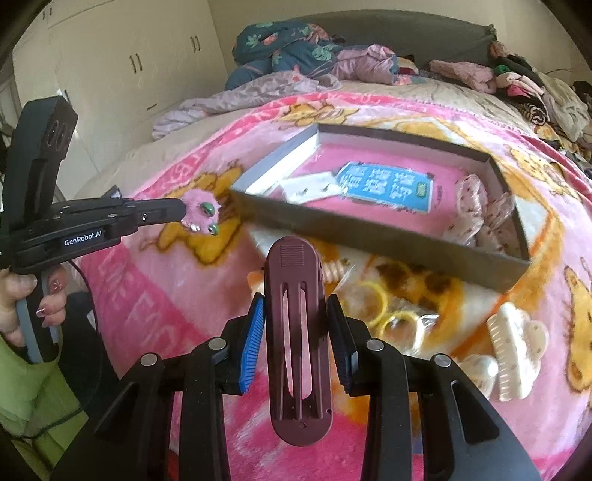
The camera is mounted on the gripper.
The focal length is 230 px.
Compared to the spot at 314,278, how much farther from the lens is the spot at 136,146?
79.7 centimetres
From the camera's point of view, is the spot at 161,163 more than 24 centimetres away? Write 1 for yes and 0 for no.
1
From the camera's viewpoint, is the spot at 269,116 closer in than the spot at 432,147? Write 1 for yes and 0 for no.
0
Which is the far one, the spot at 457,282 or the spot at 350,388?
the spot at 457,282
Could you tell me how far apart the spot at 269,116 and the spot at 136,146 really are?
83.3 centimetres
